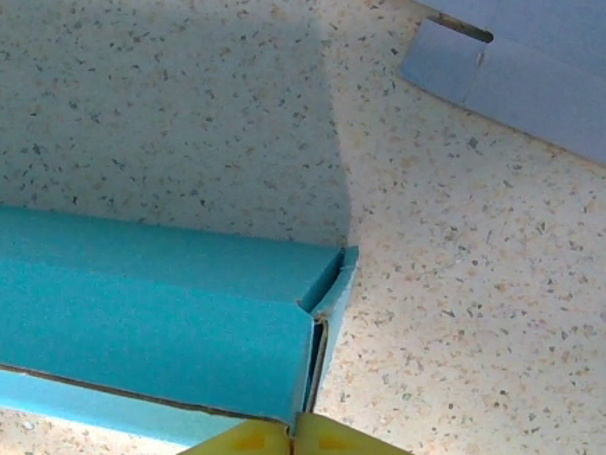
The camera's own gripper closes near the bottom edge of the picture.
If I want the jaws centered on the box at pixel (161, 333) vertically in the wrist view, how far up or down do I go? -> 5mm up.
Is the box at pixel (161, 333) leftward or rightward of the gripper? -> Left.
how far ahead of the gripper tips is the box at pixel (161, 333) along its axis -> 25mm.
